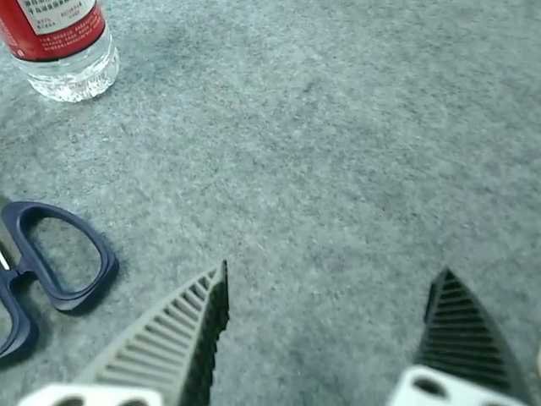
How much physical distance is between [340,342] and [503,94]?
0.166 metres

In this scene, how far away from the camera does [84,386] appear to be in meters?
0.072

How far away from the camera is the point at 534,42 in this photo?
9.26 inches

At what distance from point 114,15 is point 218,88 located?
84mm

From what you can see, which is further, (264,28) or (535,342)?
(264,28)

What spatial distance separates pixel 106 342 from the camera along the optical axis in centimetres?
14.5

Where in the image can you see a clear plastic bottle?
(63,43)

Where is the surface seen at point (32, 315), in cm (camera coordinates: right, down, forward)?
(-8.8, 4.5, 14.8)

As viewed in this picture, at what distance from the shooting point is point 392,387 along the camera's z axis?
0.139 m

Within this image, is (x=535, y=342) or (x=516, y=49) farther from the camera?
(x=516, y=49)

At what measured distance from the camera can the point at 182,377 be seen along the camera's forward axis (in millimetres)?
78

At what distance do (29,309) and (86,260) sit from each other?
1.06 inches

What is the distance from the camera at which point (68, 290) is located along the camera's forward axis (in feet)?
0.502

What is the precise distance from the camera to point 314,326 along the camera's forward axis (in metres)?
0.149

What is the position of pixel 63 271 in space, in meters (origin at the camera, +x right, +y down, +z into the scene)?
(-0.080, 0.029, 0.156)

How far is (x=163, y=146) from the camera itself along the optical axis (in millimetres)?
188
